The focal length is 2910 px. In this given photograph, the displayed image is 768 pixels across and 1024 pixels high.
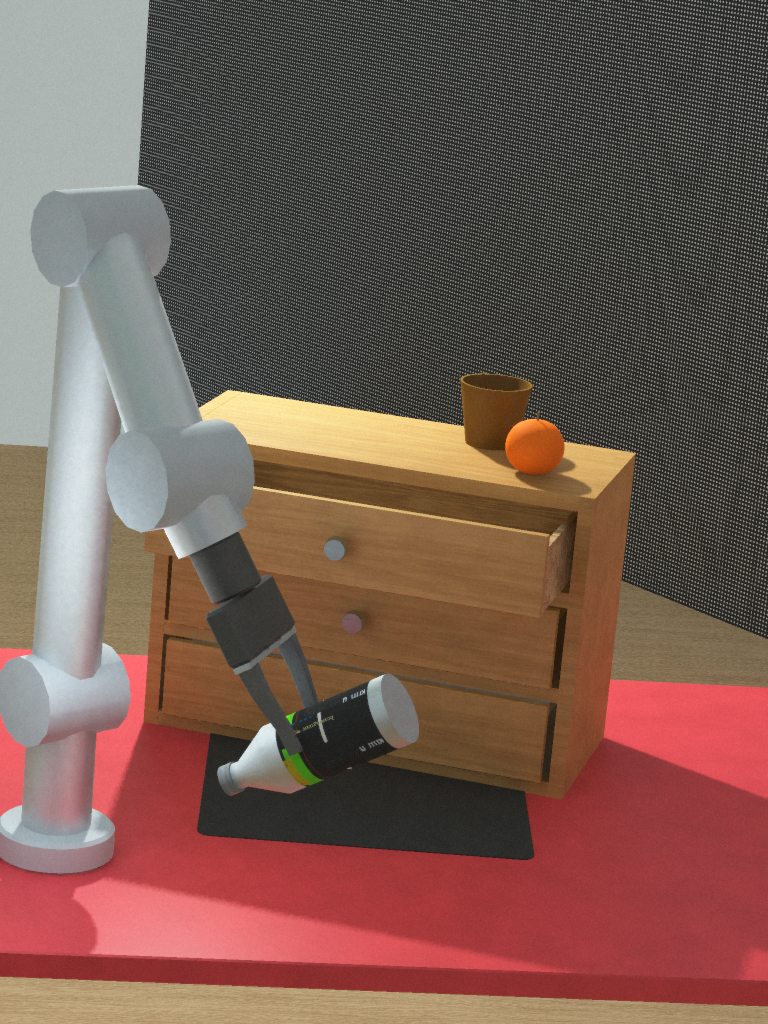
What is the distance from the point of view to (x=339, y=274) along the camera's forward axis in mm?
7962

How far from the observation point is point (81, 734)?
303.7cm

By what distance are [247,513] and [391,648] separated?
0.810 ft

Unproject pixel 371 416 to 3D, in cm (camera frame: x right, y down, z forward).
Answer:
(-1.5, -11.7, 356.1)

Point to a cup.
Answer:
(492, 408)

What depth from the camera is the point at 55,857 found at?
9.969 ft

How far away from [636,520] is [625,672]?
27.99 inches

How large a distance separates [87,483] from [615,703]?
1014 millimetres

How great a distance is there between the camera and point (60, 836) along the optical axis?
3059 mm

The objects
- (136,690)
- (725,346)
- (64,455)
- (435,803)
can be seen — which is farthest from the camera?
(725,346)

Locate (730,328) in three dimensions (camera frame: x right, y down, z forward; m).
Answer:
(0.818, -0.433, 6.869)

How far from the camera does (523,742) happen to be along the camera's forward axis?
3.37 meters

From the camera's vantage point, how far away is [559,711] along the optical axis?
3356 millimetres

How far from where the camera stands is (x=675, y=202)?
6.96 meters

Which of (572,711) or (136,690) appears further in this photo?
(136,690)

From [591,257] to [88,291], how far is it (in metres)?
4.45

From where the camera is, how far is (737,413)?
22.582 ft

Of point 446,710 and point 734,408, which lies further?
point 734,408
